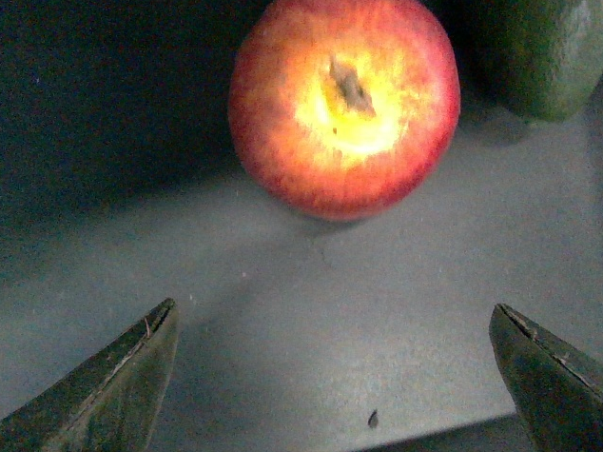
(1) Depth reading at pixel (442, 406)?
Solution: 0.184 m or so.
(2) need distance pixel (543, 412) to pixel (442, 406)
Solution: ~0.116 m
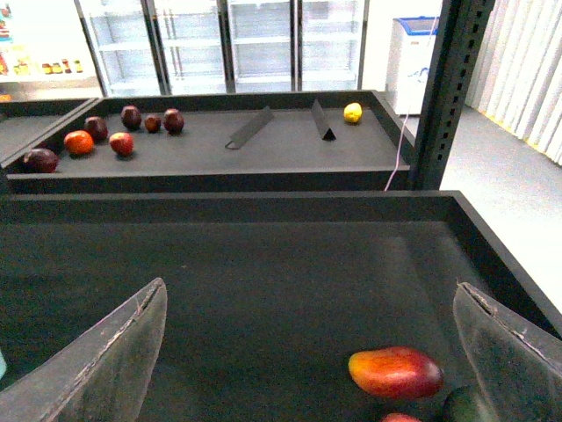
(3) Depth reading at pixel (377, 177)?
Solution: 0.904 m or so.
(4) need distance pixel (375, 327) to pixel (315, 254)
Solution: ~0.210 m
